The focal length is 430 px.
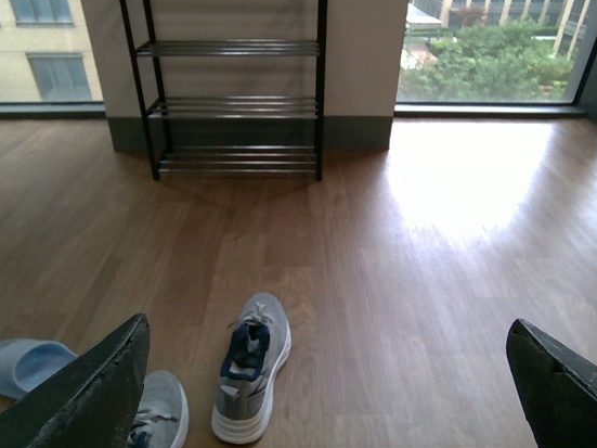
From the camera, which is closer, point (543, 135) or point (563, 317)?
point (563, 317)

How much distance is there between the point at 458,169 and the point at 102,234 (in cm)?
102.5

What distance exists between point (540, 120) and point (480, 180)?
68.1cm

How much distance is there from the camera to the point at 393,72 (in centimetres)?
132.2

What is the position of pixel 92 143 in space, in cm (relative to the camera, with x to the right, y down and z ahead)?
(-70.6, -27.5, 147.0)

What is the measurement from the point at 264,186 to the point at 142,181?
13.97 inches

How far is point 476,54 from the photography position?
170.2cm

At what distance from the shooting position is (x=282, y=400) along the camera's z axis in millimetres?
643

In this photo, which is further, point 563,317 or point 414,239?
point 414,239

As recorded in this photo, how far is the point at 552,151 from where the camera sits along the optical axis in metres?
1.462

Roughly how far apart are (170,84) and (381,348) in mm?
1020

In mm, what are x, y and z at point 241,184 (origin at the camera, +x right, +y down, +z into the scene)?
(-163, -110, 1229)

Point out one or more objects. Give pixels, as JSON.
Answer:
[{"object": "wall", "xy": [364, 43]}]

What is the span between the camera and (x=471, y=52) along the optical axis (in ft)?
5.567

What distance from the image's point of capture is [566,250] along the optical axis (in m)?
0.977

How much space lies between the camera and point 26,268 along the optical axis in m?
0.895

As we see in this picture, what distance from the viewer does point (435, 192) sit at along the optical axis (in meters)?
1.204

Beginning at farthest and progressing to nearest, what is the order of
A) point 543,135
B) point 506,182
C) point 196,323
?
1. point 543,135
2. point 506,182
3. point 196,323
